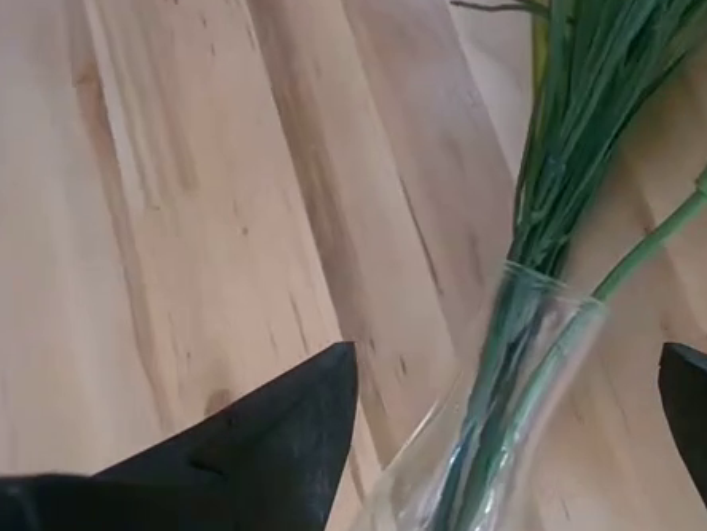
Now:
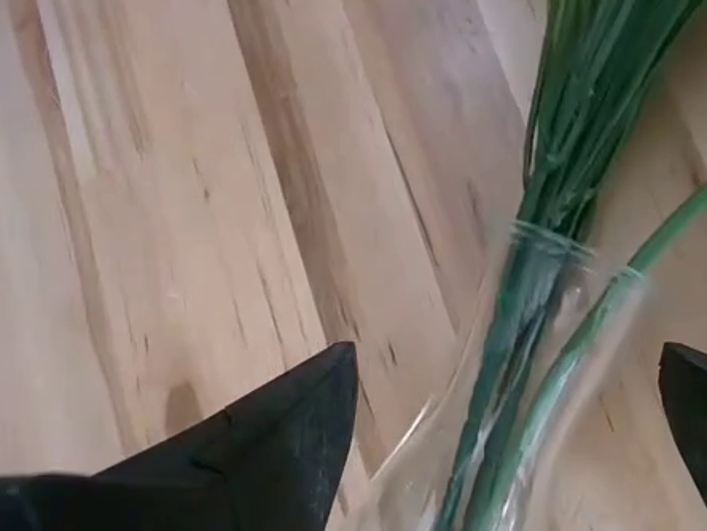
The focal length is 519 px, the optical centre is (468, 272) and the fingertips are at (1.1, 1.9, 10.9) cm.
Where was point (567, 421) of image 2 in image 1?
[544, 418]
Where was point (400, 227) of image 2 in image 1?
[411, 261]
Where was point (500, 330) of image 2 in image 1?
[493, 346]
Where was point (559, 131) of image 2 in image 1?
[540, 194]
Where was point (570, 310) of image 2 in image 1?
[548, 329]
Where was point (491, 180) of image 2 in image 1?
[486, 226]
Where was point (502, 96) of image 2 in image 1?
[496, 159]
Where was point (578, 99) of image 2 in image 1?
[555, 172]
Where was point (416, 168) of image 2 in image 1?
[425, 215]
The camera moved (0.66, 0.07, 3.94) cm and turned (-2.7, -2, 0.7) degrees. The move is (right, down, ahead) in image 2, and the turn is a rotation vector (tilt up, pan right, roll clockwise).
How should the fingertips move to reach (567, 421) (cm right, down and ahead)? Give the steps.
Match in image 1: (544, 418)
Lens distortion: small
Corrected for the turn = (544, 418) rotated by (2.7, 2, -0.7) degrees = (563, 392)
Parallax in y = 392 - 421 = -29 px
Pixels from centre = 392 - 272 = 120 px
Depth = (focal length · move down - pixels from centre · move ahead) / parallax = (519 · 0.07 - 120 · 3.94) / (-29) = (36.33 - 472.8) / (-29) = -436.47 / (-29) = 15.1 cm
Right of the camera = (x - centre x) · depth / focal length = (567 - 468) · 15.1 / 519 = 2.9 cm
Down from the camera = (y - centre y) · depth / focal length = (421 - 272) · 15.1 / 519 = 4.3 cm
Offset = (right, down, depth) - fingertips = (2.9, 4.3, 15.1) - (1.1, 1.9, 10.9) = (1.8, 2.4, 4.2) cm
Between the fingers? no
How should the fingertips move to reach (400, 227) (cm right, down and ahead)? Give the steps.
Match in image 1: (411, 261)
Lens distortion: small
Corrected for the turn = (411, 261) rotated by (2.7, 2, -0.7) degrees = (429, 237)
Parallax in x = 429 - 400 = 29 px
Pixels from centre = 429 - 468 = -39 px
Depth = (focal length · move right - pixels from centre · move ahead) / parallax = (519 · 0.66 - (-39) · 3.94) / 29 = (342.54 - (-153.66)) / 29 = 496.2 / 29 = 17.1 cm
Right of the camera = (x - centre x) · depth / focal length = (400 - 468) · 17.1 / 519 = -2.2 cm
Down from the camera = (y - centre y) · depth / focal length = (227 - 272) · 17.1 / 519 = -1.5 cm
Offset = (right, down, depth) - fingertips = (-2.2, -1.5, 17.1) - (1.1, 1.9, 10.9) = (-3.3, -3.4, 6.2) cm
Between the fingers? no
